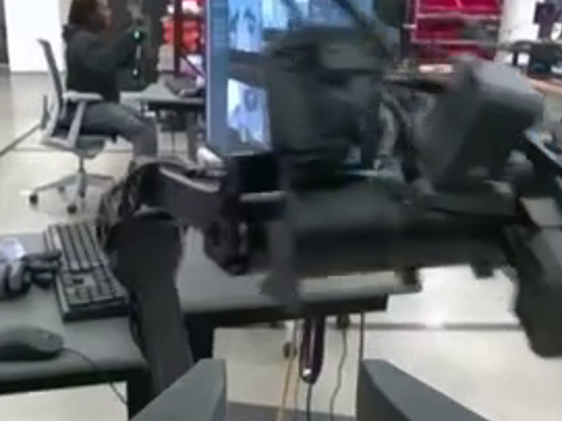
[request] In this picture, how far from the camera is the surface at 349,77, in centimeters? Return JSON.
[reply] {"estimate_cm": 38.8}
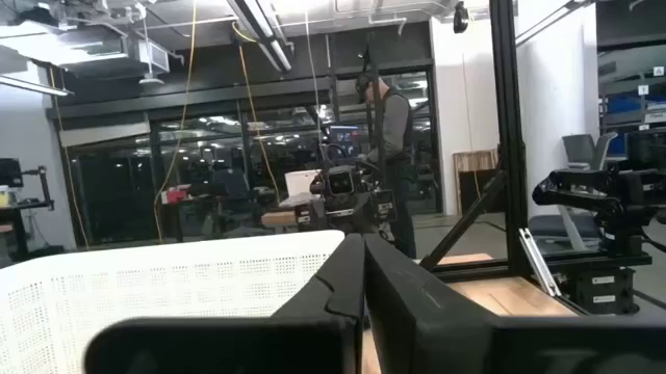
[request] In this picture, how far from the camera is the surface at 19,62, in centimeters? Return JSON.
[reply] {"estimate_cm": 411.5}
